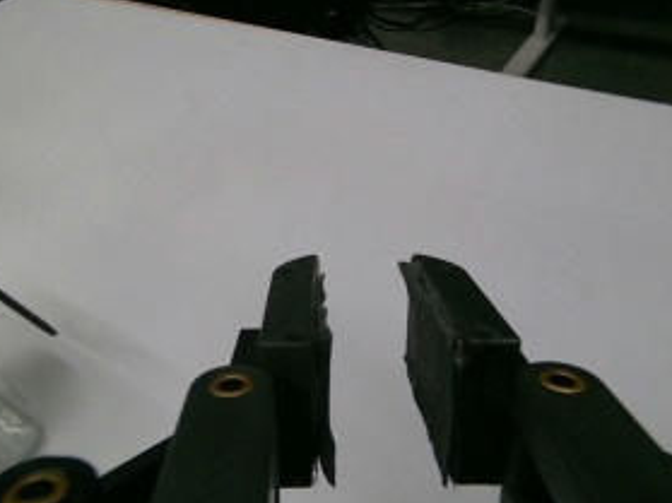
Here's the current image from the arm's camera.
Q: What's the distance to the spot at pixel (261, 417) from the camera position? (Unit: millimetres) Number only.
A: 63
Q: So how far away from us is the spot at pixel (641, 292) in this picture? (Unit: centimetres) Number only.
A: 27
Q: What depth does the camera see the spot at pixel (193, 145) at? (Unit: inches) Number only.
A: 15
